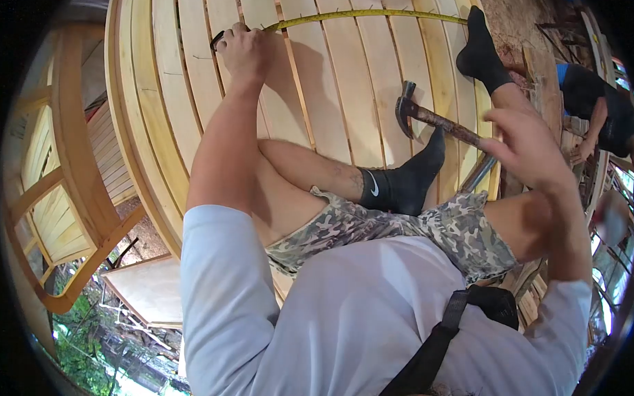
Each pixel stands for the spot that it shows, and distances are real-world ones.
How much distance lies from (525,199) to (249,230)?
1.497ft

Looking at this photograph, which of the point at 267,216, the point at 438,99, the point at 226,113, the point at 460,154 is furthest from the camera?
the point at 460,154

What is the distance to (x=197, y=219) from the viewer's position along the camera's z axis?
200 mm

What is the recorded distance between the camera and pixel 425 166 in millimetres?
432

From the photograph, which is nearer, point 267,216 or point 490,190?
point 267,216

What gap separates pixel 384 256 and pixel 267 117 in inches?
13.83

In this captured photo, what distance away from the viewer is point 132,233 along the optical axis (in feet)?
5.815

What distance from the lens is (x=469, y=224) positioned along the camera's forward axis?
1.069 ft

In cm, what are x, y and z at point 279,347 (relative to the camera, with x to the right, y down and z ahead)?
(-3.8, 14.1, 16.3)

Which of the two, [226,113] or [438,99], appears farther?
[438,99]

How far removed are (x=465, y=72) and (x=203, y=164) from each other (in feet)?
1.899

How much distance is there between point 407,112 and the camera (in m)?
0.399

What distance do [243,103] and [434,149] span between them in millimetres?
398

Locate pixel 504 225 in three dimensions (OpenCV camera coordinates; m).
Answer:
(0.332, 0.049, 0.264)

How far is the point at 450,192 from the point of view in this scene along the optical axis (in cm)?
52.8

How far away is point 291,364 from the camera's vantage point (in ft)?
0.486

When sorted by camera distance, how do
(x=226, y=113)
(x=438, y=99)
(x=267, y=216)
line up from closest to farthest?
(x=226, y=113), (x=267, y=216), (x=438, y=99)

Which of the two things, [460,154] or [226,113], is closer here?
[226,113]

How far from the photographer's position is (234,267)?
0.610 ft

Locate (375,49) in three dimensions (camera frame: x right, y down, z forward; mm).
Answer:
(123, -323, 363)

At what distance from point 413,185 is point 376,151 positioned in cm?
11.3

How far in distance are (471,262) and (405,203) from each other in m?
0.200

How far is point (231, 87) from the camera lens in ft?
0.928
